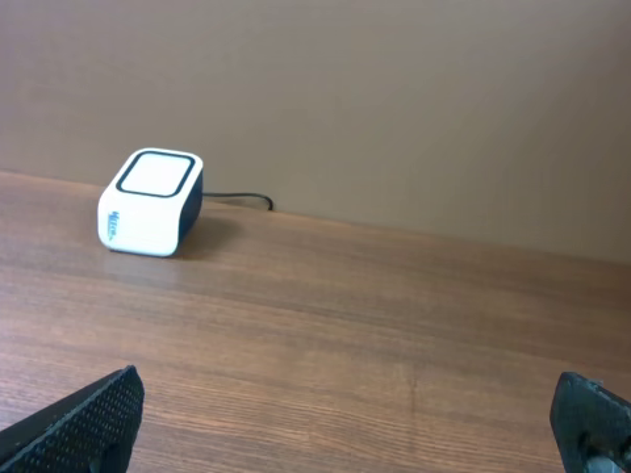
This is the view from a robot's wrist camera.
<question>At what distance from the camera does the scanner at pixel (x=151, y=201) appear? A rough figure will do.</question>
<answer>0.48 metres</answer>
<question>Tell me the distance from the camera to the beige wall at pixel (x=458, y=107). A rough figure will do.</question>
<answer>0.55 metres</answer>
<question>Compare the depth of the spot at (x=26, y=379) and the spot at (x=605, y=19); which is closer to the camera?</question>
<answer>the spot at (x=26, y=379)</answer>
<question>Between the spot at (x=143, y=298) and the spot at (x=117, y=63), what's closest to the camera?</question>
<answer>the spot at (x=143, y=298)</answer>
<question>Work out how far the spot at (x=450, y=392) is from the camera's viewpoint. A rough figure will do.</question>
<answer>0.35 metres</answer>
